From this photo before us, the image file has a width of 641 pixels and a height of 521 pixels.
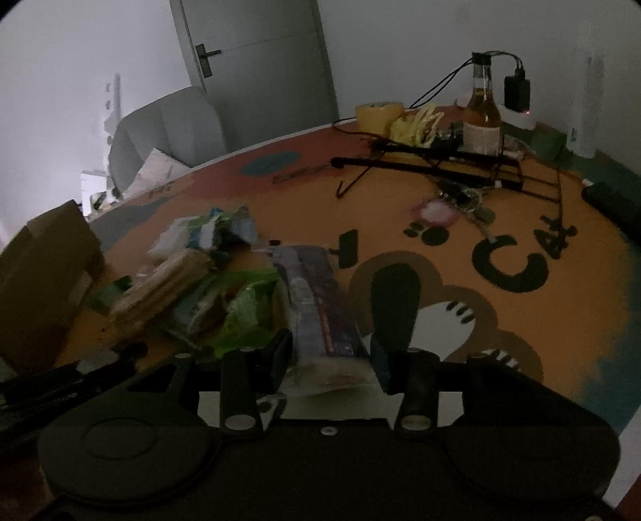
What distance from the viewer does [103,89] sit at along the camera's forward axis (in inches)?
47.90

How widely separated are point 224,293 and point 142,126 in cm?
107.4

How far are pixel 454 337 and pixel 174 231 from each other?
0.273m

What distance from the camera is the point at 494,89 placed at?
1.893 feet

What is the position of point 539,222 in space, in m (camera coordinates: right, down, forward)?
(0.200, -0.041, 0.233)

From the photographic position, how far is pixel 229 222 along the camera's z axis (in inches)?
10.33

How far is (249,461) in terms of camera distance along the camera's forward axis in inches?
1.75

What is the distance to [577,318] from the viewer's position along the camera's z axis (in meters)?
0.154

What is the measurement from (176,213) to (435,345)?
14.38 inches

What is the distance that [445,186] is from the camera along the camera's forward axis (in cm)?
28.5

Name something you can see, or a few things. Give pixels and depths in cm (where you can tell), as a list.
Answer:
- glass bottle [483, 116]
- long wrapped pack [320, 316]: 13.5 cm
- yellow tape roll [379, 114]: 40.8 cm

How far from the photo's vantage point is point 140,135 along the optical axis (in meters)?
0.888

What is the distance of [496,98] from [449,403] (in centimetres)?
74.5

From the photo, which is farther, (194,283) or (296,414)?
(194,283)

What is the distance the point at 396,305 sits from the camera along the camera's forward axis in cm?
19.8

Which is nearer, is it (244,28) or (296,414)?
(296,414)

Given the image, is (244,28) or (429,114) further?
(244,28)

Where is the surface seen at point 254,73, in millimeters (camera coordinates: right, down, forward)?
(-466, -1190, 1551)
